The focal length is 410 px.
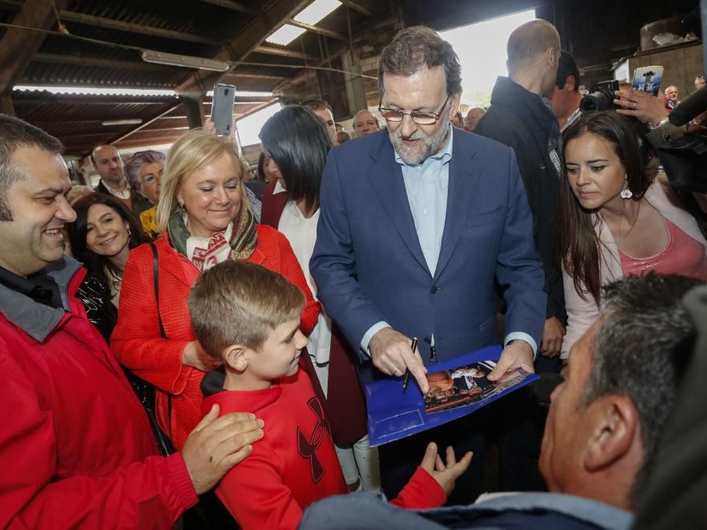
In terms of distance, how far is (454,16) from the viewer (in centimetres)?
954

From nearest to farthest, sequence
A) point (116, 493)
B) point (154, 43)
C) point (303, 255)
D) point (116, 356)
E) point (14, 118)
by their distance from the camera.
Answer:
point (116, 493), point (14, 118), point (116, 356), point (303, 255), point (154, 43)

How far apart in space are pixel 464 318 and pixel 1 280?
1641mm

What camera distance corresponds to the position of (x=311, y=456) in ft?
4.62

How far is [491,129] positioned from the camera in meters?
2.46

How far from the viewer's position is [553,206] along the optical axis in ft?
7.92

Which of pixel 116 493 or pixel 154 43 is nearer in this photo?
pixel 116 493

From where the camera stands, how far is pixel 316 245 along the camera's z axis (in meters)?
1.91

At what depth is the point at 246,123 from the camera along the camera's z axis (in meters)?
15.3

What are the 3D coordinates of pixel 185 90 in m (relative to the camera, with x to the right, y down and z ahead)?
(-4.54, -4.71, 10.98)

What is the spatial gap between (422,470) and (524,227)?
1079 millimetres

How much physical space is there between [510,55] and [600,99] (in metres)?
0.63

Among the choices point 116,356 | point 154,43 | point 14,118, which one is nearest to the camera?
point 14,118

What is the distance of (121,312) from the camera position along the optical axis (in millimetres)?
1827

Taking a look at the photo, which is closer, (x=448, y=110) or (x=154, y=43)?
(x=448, y=110)

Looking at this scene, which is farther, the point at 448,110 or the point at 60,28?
the point at 60,28

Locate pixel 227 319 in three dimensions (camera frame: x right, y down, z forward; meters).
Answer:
(-0.41, 0.18, 1.33)

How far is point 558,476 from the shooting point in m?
0.79

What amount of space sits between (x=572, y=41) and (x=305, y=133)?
8.94 m

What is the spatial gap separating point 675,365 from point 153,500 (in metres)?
1.29

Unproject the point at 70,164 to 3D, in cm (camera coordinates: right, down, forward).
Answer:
(-669, -239, 957)

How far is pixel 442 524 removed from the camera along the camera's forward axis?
0.76m

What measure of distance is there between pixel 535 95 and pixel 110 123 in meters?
14.4
